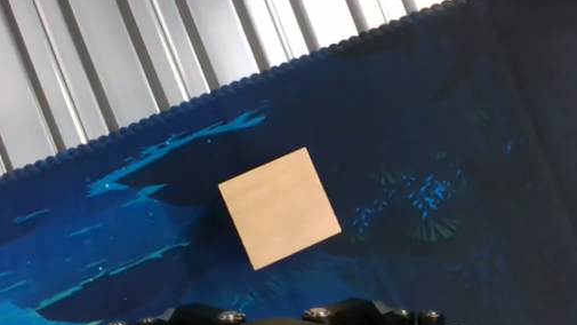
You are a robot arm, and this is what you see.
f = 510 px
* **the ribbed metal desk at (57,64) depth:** 0.38 metres.
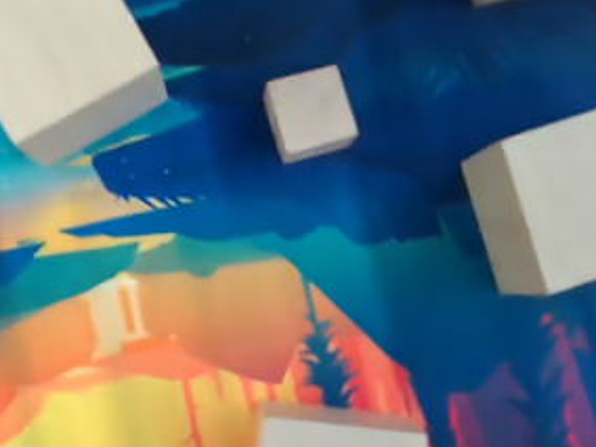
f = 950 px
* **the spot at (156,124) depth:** 0.40 metres.
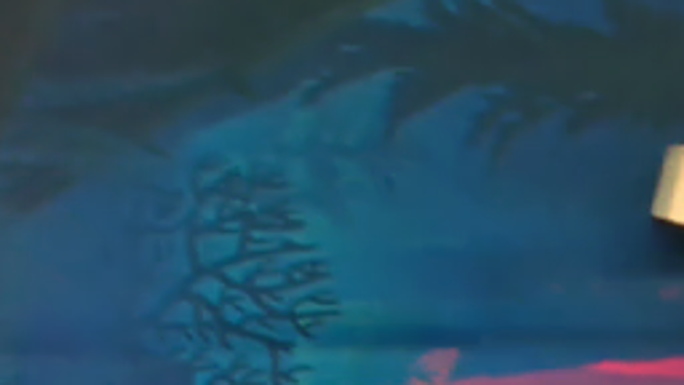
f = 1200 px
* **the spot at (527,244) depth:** 0.33 metres.
